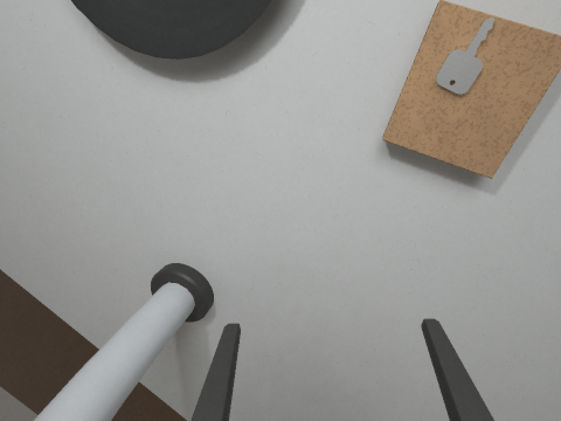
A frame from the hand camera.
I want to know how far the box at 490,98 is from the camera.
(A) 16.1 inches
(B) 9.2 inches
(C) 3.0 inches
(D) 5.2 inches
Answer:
B
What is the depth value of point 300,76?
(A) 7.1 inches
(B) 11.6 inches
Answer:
B
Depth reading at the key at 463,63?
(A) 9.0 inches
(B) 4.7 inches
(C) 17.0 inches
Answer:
A
